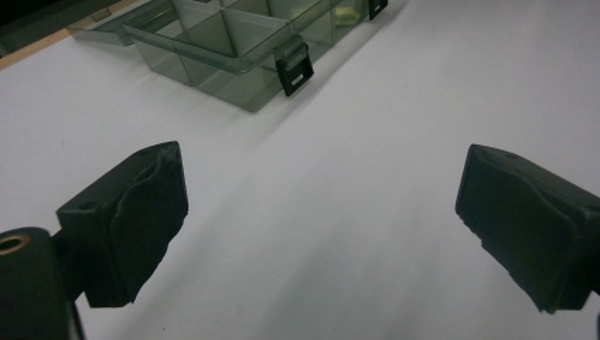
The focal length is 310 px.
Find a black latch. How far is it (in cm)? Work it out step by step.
Pixel: (292, 58)
Endpoints: (288, 42), (298, 87)
Span in pixels = √((298 − 288)² + (87 − 42)²) = 46 px
Real span ≈ 3.0 cm
Distance = focal length × real span ÷ span in pixels = 310 × 3.0 ÷ 46 = 20.2 cm
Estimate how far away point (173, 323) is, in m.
0.124
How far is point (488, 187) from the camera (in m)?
0.080
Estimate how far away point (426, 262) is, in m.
0.126
